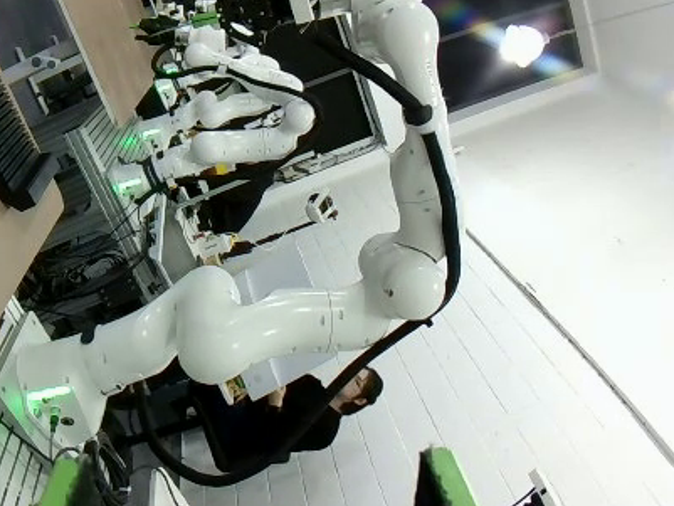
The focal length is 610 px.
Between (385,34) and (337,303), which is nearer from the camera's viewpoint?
(385,34)

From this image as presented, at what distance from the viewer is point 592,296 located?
9.512ft

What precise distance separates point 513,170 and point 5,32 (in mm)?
3423

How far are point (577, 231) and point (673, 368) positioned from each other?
1.19 meters

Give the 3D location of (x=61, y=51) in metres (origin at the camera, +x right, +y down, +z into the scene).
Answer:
(-0.880, -0.669, 1.755)

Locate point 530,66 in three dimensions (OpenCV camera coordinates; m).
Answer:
(1.737, -1.638, 5.026)

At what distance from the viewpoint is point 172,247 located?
2226 mm

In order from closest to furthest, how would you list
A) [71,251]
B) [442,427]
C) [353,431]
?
[71,251], [442,427], [353,431]

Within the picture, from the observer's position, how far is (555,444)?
90.76 inches

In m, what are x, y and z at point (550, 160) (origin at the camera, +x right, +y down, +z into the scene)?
(1.520, -0.652, 4.092)

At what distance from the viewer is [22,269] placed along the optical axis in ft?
2.64

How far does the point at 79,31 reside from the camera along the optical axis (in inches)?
63.99

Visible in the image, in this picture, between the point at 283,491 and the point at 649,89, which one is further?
the point at 649,89

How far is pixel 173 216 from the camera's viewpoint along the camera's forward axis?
2.44 metres

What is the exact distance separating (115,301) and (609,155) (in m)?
3.30

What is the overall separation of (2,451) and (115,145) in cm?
157.9

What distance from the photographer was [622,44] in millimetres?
4394

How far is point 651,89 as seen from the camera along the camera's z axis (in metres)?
4.27

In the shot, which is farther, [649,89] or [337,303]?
[649,89]

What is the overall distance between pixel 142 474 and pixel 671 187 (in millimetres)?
3355

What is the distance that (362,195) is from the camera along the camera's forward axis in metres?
4.52

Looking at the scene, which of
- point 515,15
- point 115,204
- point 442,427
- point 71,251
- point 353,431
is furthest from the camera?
point 515,15

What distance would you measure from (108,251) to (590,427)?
2.10 m
